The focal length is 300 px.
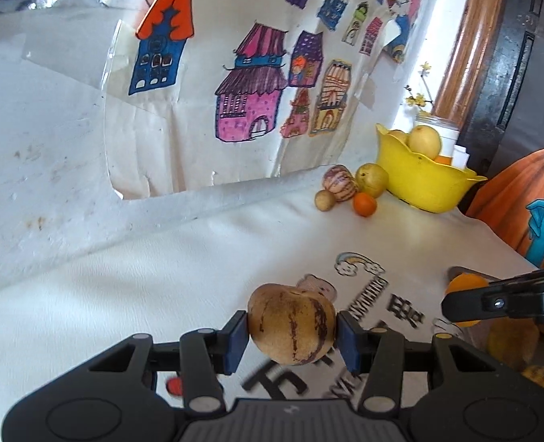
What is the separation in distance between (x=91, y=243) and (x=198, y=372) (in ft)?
0.579

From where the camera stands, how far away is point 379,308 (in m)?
0.231

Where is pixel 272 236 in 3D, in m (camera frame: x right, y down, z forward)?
(0.000, 0.015, 0.286)

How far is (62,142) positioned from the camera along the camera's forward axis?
0.150 meters

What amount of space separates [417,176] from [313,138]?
18.9 centimetres

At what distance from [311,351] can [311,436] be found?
85mm

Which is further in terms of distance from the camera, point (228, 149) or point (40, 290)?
point (228, 149)

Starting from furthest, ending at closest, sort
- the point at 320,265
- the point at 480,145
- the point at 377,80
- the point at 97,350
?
the point at 480,145 > the point at 377,80 > the point at 320,265 > the point at 97,350

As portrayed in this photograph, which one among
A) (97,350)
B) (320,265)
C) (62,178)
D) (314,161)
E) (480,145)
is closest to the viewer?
(97,350)

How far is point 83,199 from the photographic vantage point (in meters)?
0.180

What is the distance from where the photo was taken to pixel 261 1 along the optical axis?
193 millimetres

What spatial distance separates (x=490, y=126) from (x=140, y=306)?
2.860ft

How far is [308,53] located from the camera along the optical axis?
0.266 meters

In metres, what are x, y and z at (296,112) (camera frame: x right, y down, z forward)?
(0.025, -0.115, 0.300)

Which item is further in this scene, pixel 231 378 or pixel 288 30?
pixel 288 30

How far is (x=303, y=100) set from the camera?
30.2 centimetres

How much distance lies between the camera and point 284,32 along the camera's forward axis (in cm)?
23.3

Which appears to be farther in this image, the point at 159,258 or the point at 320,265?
the point at 320,265

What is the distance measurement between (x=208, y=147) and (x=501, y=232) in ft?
2.785

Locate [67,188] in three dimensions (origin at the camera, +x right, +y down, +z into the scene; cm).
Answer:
(-13.9, -2.5, 16.6)

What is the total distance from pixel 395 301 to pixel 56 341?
26.5 centimetres

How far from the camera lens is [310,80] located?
0.294 metres

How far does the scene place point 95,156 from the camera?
0.174 metres
